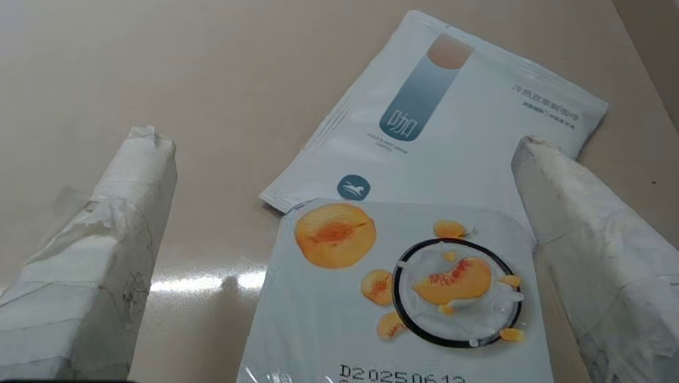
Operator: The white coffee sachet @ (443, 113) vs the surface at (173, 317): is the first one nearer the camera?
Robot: Nope
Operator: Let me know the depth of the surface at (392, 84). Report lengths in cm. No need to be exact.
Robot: 21 cm
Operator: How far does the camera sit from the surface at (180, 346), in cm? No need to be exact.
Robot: 16 cm
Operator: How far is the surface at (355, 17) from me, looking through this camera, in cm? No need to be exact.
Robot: 24 cm
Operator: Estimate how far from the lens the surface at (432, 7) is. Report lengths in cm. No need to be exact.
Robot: 25 cm
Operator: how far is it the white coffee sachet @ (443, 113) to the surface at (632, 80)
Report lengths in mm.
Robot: 96 mm
